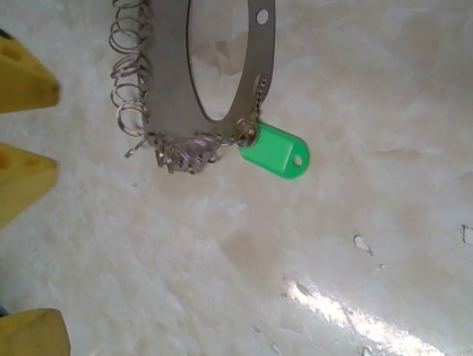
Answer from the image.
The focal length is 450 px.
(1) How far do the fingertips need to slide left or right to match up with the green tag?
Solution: 0.4 centimetres left.
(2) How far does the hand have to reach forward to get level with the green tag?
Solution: 15.3 centimetres.
